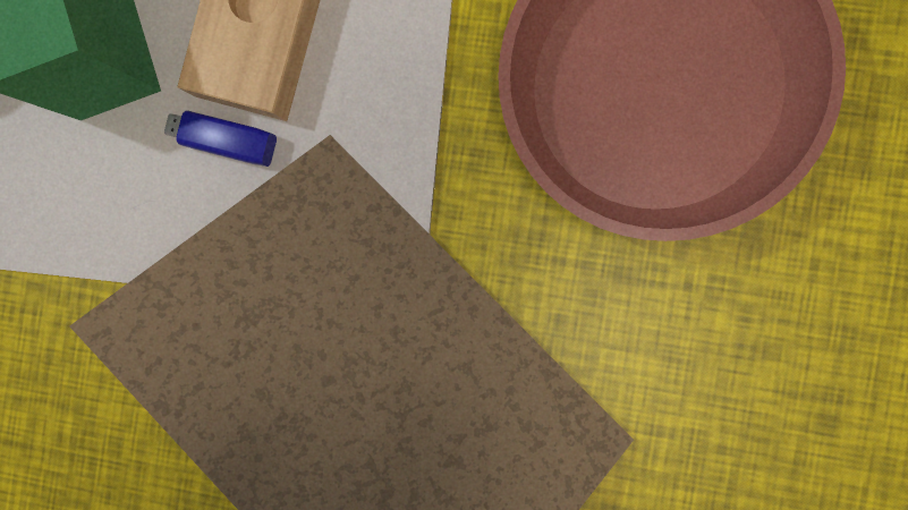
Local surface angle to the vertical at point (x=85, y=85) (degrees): 0
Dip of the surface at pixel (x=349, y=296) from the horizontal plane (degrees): 23
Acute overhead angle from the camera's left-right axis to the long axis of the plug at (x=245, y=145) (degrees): 15
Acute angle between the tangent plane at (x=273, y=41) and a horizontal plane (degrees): 0
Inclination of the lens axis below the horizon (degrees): 82
